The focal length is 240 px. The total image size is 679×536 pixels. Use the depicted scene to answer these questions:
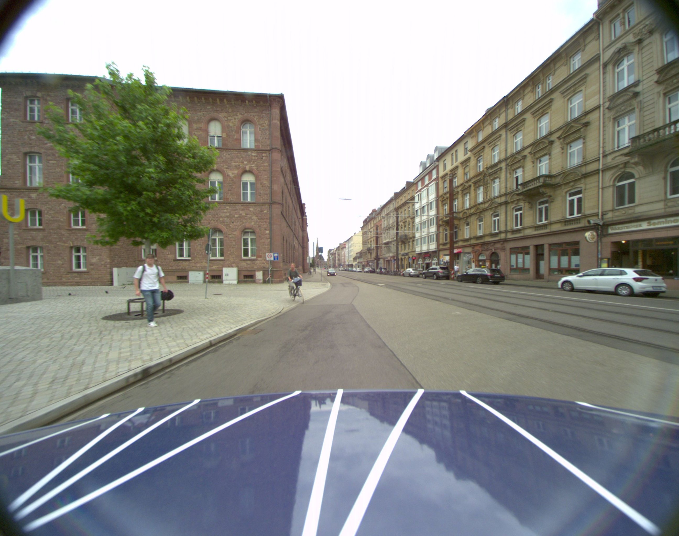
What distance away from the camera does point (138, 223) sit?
6871mm

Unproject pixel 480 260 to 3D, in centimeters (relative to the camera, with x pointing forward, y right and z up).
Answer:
(2910, 1708, 121)

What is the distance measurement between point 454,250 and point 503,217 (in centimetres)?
574

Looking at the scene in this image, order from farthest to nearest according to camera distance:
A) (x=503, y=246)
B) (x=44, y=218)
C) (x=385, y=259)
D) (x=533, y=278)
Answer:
(x=385, y=259) → (x=503, y=246) → (x=533, y=278) → (x=44, y=218)

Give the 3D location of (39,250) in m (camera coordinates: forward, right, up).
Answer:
(17.97, -22.75, 1.51)

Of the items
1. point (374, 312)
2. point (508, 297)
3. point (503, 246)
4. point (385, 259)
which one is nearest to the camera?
point (374, 312)

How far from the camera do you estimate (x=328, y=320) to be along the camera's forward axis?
25.0 feet

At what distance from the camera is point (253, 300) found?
12285 millimetres

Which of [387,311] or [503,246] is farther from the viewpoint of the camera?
[503,246]

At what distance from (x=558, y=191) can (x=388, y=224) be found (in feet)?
149

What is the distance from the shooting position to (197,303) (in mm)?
10995

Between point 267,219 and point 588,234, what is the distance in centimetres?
2410

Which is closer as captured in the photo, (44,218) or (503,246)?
(44,218)

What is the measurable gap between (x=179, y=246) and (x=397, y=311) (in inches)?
301

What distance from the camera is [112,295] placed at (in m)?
14.4

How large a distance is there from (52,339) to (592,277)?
2198 centimetres

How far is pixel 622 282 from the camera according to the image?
11.9 metres

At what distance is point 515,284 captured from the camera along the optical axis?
2065 cm

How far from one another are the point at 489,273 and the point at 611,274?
7.98 m

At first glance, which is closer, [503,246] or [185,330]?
[185,330]

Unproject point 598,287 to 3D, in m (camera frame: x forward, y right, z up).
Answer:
(12.90, 13.93, -0.89)

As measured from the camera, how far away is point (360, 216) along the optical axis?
27289 millimetres

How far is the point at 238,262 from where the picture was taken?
2122 centimetres
